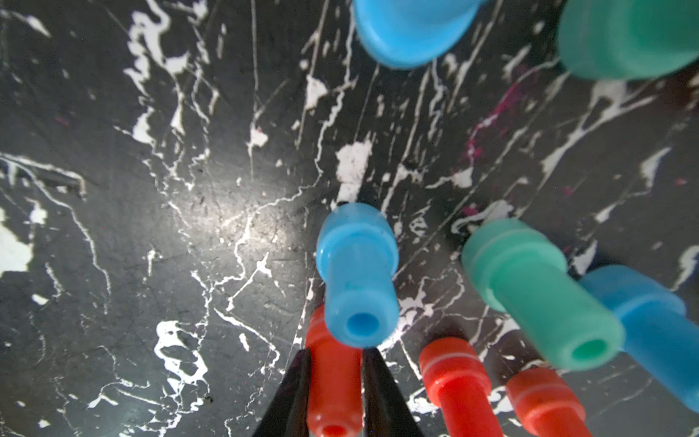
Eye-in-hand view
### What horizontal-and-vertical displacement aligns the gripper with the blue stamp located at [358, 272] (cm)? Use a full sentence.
Pointing the fingers straight at the blue stamp located at [358, 272] calls for a shift of 0 cm right and 5 cm up.

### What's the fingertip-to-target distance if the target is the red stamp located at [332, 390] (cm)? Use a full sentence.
From the end effector fingertips to the red stamp located at [332, 390] it is 2 cm.

